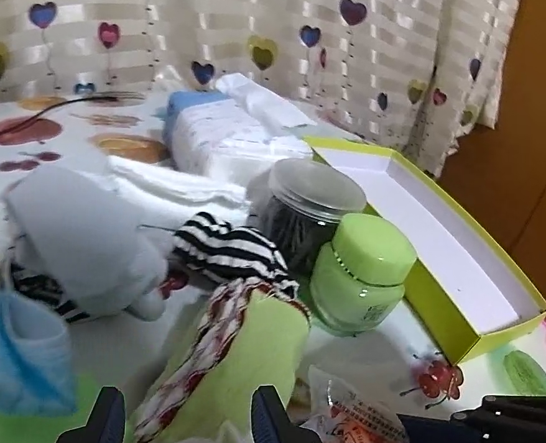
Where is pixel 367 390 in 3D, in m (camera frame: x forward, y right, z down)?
(0.204, 0.059, 0.094)

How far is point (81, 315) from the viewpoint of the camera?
7.06 inches

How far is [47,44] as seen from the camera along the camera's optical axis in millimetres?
499

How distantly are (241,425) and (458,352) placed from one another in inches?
6.97

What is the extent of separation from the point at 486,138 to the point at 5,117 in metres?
1.15

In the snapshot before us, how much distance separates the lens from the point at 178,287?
22.7 centimetres

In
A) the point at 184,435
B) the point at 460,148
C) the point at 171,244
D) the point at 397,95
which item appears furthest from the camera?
the point at 460,148

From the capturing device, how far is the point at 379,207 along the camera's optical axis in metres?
0.40

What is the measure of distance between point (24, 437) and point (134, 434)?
0.169 ft

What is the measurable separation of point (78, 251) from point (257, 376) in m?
0.10

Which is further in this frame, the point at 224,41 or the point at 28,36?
the point at 224,41

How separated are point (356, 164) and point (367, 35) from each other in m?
0.54

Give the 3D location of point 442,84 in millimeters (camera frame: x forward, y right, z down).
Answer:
(959, 487, -397)

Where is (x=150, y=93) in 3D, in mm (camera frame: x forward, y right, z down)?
(545, -176, -202)

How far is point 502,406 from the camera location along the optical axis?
153 millimetres

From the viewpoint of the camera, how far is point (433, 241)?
381 mm

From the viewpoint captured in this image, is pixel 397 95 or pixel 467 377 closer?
pixel 467 377

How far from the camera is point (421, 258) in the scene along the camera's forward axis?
0.34 m

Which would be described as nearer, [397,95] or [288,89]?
[288,89]

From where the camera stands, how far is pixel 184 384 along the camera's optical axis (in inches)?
5.42

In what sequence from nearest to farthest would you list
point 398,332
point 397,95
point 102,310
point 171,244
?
point 102,310 < point 171,244 < point 398,332 < point 397,95

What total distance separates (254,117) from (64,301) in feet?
0.67

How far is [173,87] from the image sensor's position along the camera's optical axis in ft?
2.31
